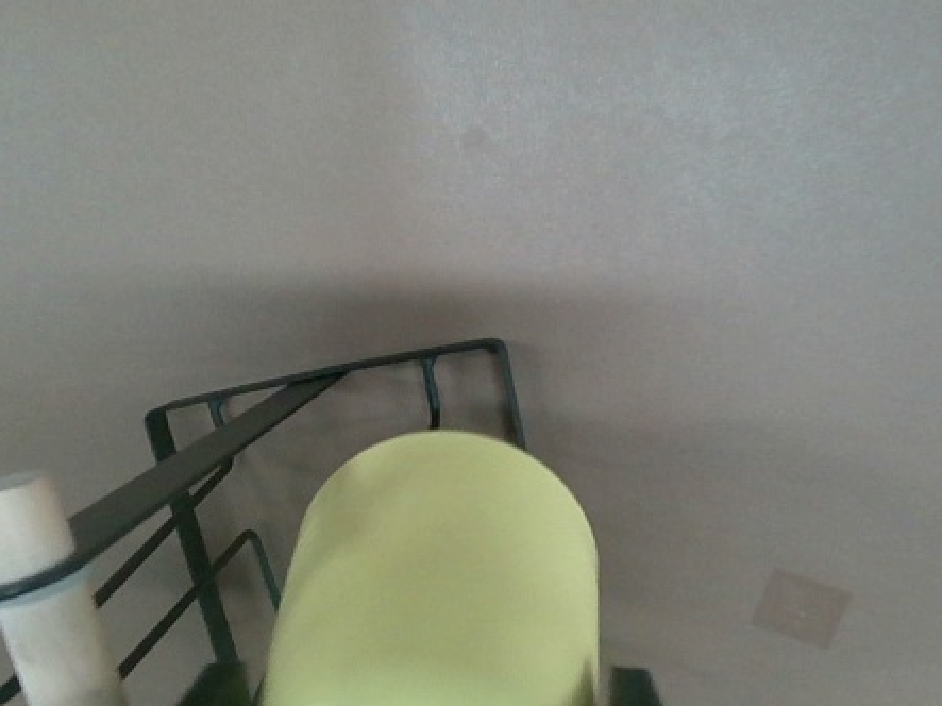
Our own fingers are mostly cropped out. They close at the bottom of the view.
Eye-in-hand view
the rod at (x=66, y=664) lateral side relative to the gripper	Left.
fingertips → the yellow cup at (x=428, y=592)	27 millimetres.
